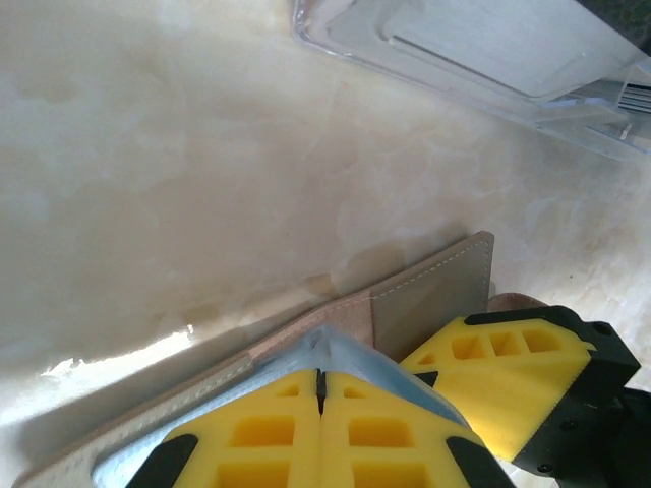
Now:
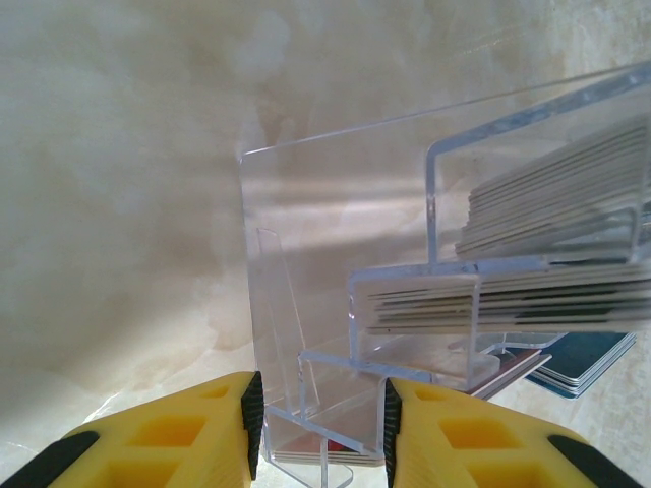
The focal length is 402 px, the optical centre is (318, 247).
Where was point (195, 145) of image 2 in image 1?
out of view
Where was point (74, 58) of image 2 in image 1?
out of view
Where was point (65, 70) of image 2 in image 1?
out of view
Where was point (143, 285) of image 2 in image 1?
out of view
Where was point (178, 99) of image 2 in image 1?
out of view
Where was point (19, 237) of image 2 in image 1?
out of view
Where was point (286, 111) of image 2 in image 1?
out of view
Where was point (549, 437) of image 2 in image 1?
on the gripper
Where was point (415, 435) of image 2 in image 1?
on the gripper
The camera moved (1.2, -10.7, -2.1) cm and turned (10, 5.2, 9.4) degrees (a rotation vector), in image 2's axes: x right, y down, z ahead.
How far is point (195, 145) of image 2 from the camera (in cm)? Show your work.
Same point in image 1: out of view, so can't triangulate
Estimated depth ≈ 11.1 cm
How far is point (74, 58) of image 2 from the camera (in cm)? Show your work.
Same point in image 1: out of view, so can't triangulate
Estimated depth ≈ 9.2 cm
